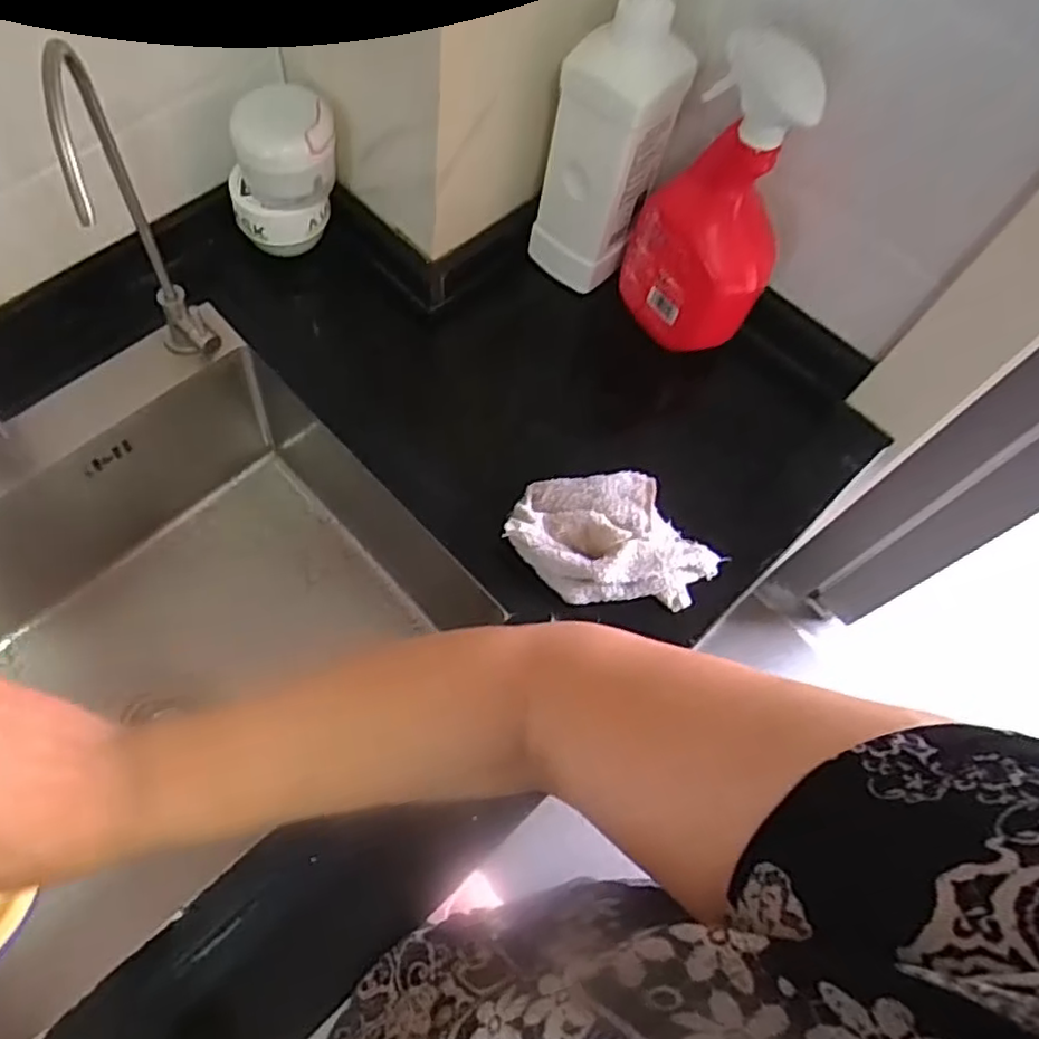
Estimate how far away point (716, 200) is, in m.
0.547
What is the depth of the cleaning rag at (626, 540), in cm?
58.2
